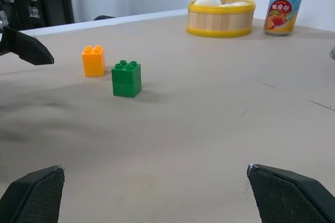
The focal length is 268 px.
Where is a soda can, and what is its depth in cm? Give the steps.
Position in the image: (282, 10)
Opposite edges: (267, 8), (296, 14)
Size in the image = √((296 − 267)² + (14 − 8)²) = 30 px
True size ≈ 6.2 cm
Distance from the camera = focal length × true size ÷ size in the image = 268 × 6.2 ÷ 30 = 55.4 cm
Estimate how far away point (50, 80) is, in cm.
41.1
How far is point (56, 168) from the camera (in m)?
0.096
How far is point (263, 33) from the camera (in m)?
0.628
